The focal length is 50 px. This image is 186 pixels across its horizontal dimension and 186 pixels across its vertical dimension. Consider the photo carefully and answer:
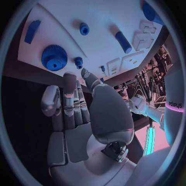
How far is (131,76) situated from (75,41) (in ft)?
1.91

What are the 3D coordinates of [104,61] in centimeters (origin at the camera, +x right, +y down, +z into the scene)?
(4.6, -8.8, 16.6)

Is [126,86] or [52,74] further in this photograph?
[126,86]

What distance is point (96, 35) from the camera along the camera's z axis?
0.239 ft

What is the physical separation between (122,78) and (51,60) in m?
0.51

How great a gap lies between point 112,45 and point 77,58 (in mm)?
91

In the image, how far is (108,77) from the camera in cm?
30.0

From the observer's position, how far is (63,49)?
8.5 cm

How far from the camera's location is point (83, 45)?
0.09 metres

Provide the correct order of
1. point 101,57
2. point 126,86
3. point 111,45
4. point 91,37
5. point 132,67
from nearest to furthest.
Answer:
1. point 91,37
2. point 111,45
3. point 101,57
4. point 132,67
5. point 126,86

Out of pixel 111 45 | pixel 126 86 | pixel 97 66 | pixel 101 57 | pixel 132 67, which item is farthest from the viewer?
pixel 126 86

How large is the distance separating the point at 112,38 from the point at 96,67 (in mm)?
113

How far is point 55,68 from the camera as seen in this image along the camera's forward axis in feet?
0.32

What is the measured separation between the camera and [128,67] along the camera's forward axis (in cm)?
22.6

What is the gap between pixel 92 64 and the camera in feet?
0.54

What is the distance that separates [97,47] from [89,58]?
3.2 centimetres

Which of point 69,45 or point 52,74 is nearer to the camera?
point 69,45

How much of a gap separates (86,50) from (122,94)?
199.6 centimetres

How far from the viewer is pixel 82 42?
80 millimetres

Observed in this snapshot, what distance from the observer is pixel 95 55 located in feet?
0.40

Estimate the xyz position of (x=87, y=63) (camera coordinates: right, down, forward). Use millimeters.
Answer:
(-12, -75, 153)

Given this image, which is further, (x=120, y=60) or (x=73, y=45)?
(x=120, y=60)

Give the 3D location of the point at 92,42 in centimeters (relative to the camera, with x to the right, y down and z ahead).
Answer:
(0.3, -8.1, 8.6)
